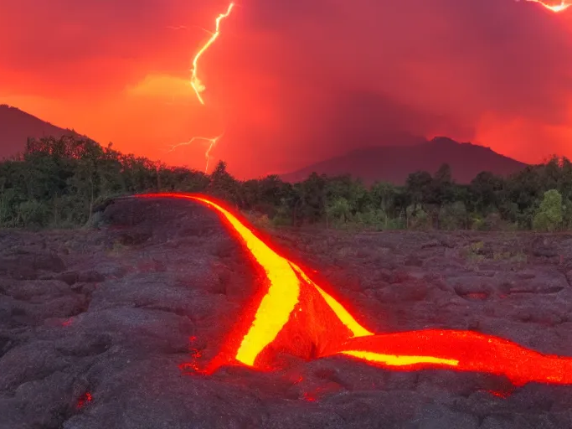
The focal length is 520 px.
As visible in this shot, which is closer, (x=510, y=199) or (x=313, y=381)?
(x=313, y=381)

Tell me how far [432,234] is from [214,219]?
27.9 ft

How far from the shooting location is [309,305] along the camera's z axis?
25.3 ft

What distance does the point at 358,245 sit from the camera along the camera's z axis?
51.4 ft

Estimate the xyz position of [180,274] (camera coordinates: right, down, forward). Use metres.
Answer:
(-1.68, 0.97, 8.62)

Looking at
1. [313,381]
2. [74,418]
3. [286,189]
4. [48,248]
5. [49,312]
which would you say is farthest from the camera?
[286,189]

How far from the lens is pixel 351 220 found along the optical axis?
28.6 metres

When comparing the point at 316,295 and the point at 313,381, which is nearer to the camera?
the point at 313,381

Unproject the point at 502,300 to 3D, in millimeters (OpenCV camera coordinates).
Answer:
(3780, 1503, 8680)

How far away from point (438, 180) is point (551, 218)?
9.97 meters

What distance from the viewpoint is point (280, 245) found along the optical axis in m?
14.0

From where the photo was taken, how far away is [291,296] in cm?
812

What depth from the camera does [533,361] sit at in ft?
18.8

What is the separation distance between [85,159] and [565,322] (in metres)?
27.7

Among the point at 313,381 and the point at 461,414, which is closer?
the point at 461,414

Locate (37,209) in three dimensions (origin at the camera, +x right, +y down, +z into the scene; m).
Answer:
(-10.28, -0.22, 22.89)

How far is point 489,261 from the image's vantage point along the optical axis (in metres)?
12.3

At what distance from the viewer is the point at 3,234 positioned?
15.8 m

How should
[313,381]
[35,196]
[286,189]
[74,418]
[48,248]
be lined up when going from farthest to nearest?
[286,189] > [35,196] > [48,248] > [313,381] > [74,418]

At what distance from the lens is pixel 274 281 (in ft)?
30.5

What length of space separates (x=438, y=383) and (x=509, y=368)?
3.52 ft

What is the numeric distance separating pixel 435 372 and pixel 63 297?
5.20 meters

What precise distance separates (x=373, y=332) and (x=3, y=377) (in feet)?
15.4
